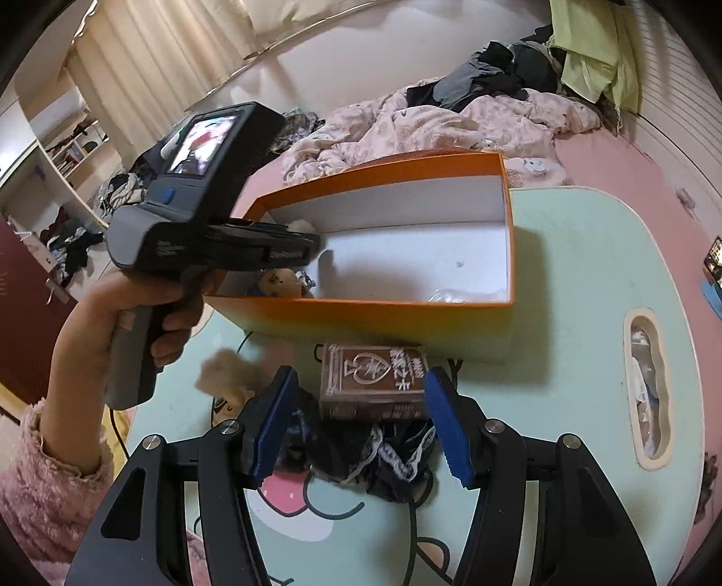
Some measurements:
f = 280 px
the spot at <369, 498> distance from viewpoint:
132 millimetres
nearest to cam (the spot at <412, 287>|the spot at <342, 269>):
The spot at <412, 287>
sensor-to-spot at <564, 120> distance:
503 millimetres
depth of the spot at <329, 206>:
247 millimetres
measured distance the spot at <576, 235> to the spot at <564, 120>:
728 millimetres
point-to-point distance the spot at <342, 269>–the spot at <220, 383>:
141 millimetres
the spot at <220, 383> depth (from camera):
195 millimetres
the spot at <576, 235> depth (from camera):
159 millimetres
